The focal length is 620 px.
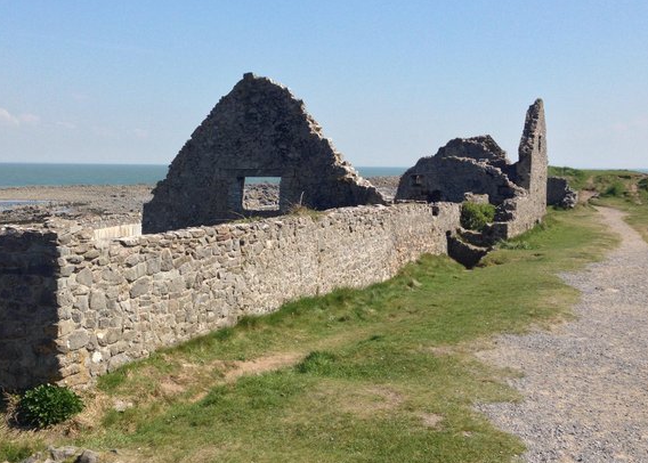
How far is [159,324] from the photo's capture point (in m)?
10.0

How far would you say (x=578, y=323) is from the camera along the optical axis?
41.2 feet

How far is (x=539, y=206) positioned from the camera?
34.0 metres

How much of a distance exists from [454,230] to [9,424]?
18014 millimetres

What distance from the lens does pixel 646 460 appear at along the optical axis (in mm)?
6657

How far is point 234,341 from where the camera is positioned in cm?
1116

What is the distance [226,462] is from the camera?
6822 mm

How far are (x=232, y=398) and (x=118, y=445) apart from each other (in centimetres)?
175

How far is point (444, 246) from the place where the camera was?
22178 millimetres

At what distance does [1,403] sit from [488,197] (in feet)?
80.4

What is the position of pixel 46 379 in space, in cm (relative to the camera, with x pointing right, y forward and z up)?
(-380, 836, -202)

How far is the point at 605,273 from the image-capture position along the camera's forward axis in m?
18.1

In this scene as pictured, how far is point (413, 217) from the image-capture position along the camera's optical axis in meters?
19.5

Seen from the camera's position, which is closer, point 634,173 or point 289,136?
point 289,136

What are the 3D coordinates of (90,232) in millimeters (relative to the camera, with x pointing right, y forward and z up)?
(-3416, 8950, -8)

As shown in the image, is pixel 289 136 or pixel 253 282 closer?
pixel 253 282

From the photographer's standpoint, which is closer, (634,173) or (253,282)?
(253,282)

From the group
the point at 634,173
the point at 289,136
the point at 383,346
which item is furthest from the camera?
the point at 634,173

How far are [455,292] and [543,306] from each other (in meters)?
2.71

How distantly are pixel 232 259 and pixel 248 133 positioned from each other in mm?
8415

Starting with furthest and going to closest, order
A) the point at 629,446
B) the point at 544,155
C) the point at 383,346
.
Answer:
the point at 544,155
the point at 383,346
the point at 629,446

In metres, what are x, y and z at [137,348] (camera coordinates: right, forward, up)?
(-2.91, 9.57, -1.82)

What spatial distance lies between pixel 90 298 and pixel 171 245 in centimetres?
185
